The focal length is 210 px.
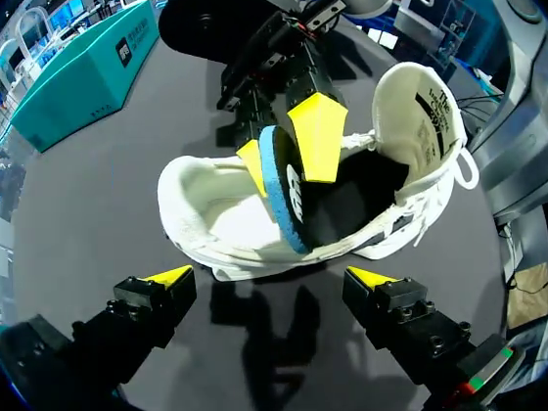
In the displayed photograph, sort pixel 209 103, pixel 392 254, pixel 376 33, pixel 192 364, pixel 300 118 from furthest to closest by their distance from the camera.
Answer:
pixel 376 33 → pixel 209 103 → pixel 392 254 → pixel 192 364 → pixel 300 118

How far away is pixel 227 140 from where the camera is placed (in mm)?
239

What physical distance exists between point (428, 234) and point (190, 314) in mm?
280

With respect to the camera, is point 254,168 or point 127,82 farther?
point 127,82

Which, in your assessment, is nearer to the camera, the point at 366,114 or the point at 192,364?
the point at 192,364

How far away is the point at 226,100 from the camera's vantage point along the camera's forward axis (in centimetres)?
15.9

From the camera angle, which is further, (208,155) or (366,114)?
(366,114)

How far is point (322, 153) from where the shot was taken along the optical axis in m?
0.090

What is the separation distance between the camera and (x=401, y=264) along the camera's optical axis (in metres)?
0.190

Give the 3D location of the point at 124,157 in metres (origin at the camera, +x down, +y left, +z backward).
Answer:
(-0.065, 0.209, -0.229)

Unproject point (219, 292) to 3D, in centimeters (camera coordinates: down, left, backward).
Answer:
(8.2, 5.1, -17.9)

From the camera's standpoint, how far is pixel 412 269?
0.613 feet

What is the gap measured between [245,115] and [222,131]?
0.393 feet

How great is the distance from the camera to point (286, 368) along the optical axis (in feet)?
0.500

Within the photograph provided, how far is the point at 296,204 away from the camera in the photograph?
0.098m

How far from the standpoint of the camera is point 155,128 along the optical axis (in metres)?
0.246

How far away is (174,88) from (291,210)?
1.059ft

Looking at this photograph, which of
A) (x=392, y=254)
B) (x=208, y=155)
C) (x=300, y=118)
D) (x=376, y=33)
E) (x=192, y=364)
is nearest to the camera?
(x=300, y=118)

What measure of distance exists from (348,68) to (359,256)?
1.121 feet

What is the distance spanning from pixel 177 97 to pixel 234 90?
0.627ft

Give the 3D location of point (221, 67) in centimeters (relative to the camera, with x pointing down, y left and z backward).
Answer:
(-24.4, 9.5, -29.9)

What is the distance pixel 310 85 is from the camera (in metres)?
0.086

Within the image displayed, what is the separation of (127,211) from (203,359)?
0.183 m
